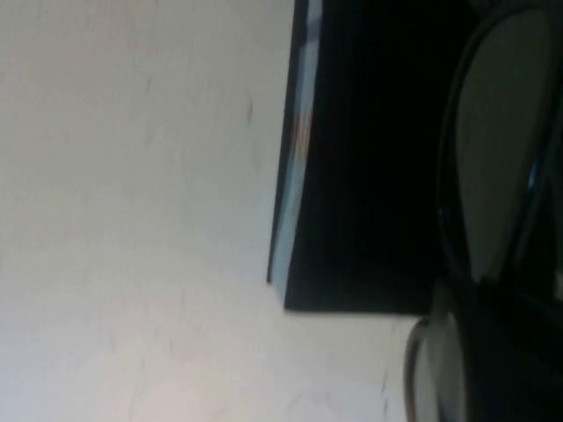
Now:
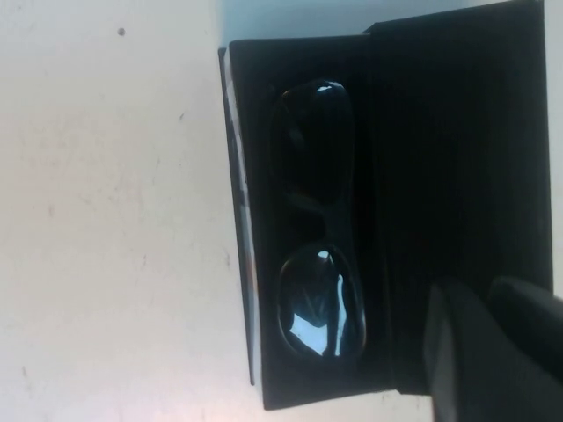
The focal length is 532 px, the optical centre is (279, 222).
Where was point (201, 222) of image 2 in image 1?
[226, 48]
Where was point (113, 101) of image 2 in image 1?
out of view
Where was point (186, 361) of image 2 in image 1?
[179, 214]
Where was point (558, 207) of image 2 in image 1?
out of view
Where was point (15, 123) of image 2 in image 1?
out of view
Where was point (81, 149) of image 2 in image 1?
out of view
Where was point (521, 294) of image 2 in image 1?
on the gripper
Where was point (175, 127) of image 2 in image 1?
out of view
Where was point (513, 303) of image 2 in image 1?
on the gripper
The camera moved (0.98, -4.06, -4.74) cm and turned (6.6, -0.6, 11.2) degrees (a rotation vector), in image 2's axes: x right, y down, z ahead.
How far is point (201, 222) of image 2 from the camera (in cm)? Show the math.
Same point in image 1: (226, 48)
Lens distortion: small
With the camera's turn undone = (226, 48) rotated by (-6.6, 0.6, -11.2) degrees = (207, 126)
Parallax in y = 126 - 222 = -96 px
Pixels from centre = 126 - 222 = -96 px
Depth = (focal length · move down - pixels from centre · move ahead) / parallax = (532 · (-4.06) - (-96) · (-4.74)) / (-96) = (-2159.92 - 455.04) / (-96) = -2614.96 / (-96) = 27.2 cm
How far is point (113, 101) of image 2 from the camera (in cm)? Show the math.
Same point in image 1: out of view, so can't triangulate
Depth ≈ 26.3 cm
